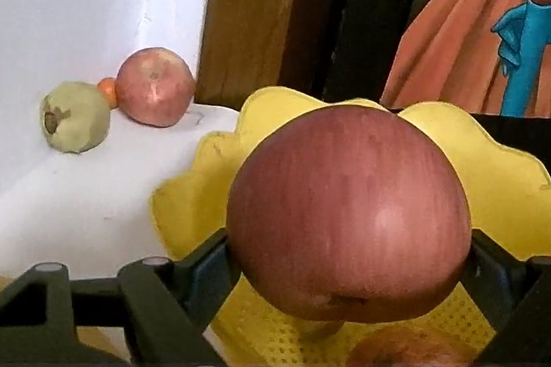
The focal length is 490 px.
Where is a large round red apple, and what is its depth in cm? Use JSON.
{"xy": [349, 214], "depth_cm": 11.0}
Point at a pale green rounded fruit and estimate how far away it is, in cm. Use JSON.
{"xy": [76, 117], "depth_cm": 31.2}
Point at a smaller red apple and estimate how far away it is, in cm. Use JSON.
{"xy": [155, 87], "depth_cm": 36.7}
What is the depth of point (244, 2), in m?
0.415
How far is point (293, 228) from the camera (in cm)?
11.4
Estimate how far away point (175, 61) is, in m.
0.385
